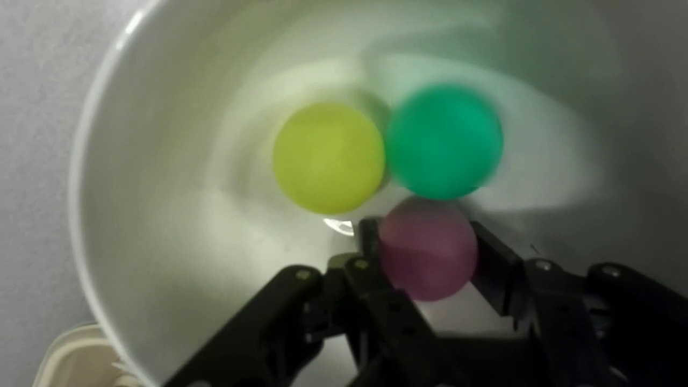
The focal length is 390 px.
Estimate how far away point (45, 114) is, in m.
0.166
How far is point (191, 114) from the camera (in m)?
0.124
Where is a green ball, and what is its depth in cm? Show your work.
Pixel: (445, 141)
Edges: (404, 185), (483, 98)
Apparent size = sqrt((483 - 404)^2 + (185 - 98)^2) = 118 px
Physical size: about 4.0 cm
Depth = focal length * physical size / apparent size = 390 * 4.0 / 118 = 13.2 cm
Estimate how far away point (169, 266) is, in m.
0.128
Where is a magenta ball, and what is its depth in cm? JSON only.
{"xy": [428, 242], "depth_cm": 14.3}
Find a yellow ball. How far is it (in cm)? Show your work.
Pixel: (328, 152)
Edges: (273, 158), (384, 158)
Apparent size = 384 - 273 = 111 px
Physical size: about 4.0 cm
Depth = focal length * physical size / apparent size = 390 * 4.0 / 111 = 14.1 cm
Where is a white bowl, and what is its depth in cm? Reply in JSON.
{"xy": [190, 229], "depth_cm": 13.7}
